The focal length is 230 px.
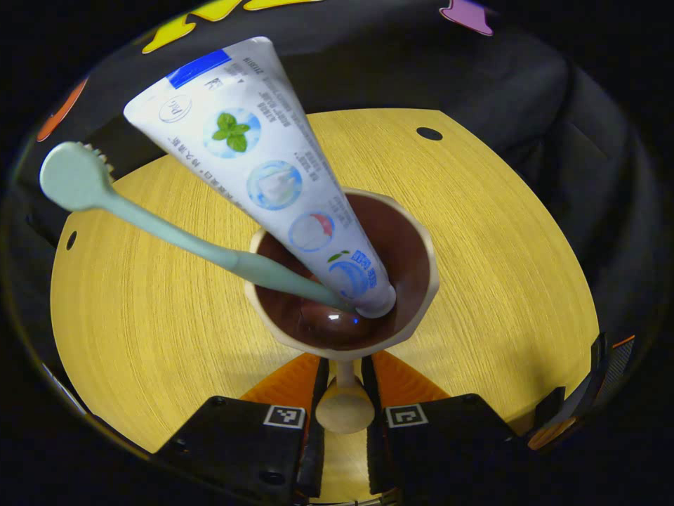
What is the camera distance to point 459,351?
0.19 metres

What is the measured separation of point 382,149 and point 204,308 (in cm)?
36.1

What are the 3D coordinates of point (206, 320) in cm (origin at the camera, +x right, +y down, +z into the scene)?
(-14.9, 8.5, 21.4)

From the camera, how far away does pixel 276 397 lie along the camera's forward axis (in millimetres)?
75

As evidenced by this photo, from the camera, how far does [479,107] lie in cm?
34.6

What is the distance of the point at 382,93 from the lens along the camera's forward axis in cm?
40.0

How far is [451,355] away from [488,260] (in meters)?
0.14

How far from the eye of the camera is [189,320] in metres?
0.21

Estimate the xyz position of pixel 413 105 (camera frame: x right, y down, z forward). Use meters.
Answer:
(0.181, -0.412, 0.414)

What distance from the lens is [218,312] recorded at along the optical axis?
8.59 inches

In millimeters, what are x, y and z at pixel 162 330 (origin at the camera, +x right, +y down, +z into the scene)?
(-224, 109, 205)

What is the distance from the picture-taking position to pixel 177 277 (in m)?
0.24

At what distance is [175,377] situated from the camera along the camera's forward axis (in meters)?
0.18

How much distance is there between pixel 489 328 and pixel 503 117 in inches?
22.40

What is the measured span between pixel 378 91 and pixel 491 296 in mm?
535

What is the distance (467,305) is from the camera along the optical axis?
8.25 inches
